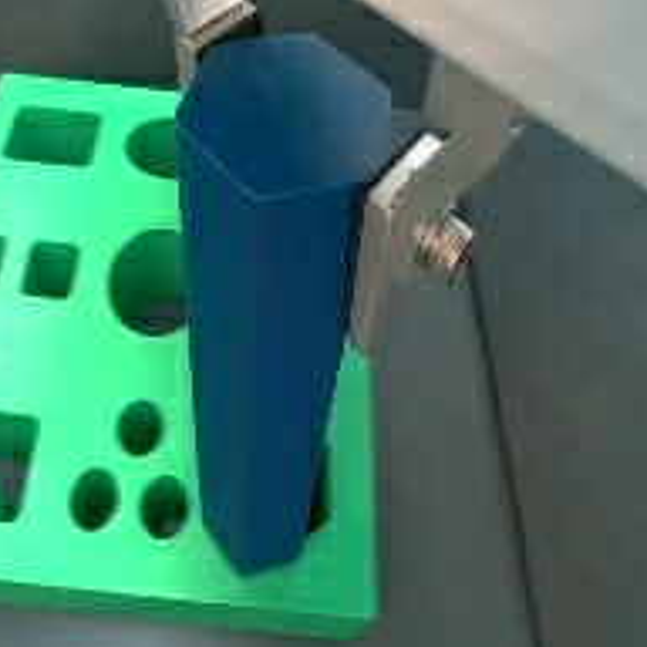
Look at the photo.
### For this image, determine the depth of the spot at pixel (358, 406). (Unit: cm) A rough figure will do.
Roughly 26cm.

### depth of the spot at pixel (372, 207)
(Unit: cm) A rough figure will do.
Roughly 11cm.

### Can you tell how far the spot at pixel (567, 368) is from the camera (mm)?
Roughly 306mm.

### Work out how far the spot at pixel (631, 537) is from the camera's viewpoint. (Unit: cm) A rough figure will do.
Roughly 26cm.

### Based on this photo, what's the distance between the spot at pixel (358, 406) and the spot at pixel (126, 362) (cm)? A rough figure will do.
Roughly 12cm.

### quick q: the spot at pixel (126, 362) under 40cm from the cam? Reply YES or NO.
YES.

